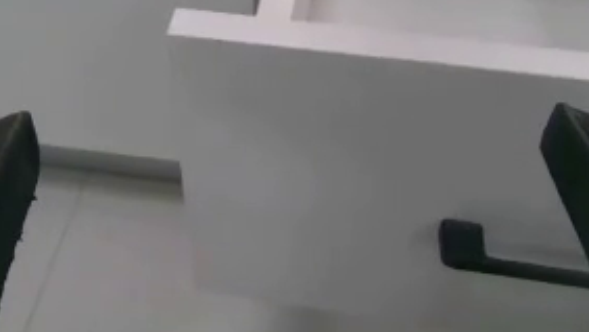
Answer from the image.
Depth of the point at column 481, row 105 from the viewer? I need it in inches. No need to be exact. 12 in
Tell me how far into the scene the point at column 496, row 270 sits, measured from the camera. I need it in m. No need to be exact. 0.34 m
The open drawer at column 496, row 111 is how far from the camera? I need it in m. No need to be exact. 0.30 m
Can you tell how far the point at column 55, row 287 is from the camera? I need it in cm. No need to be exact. 82 cm
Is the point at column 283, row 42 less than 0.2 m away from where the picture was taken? no
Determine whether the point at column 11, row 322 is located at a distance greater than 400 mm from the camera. yes
